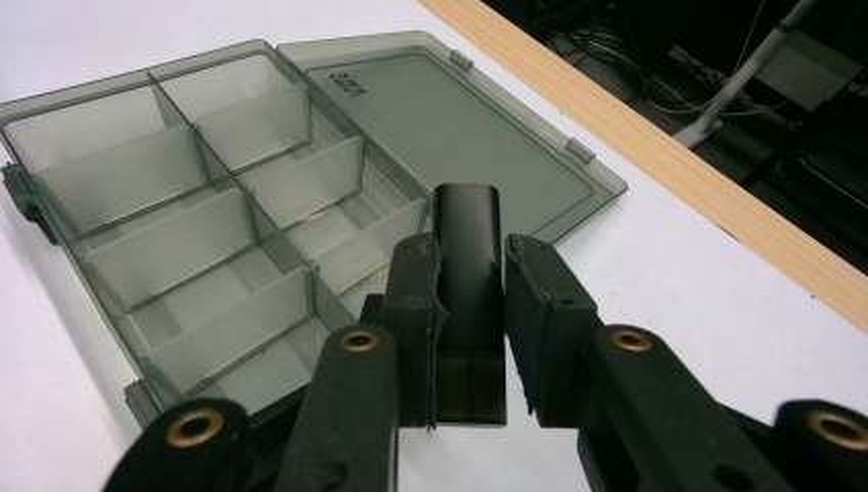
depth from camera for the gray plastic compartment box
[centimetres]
19 cm.
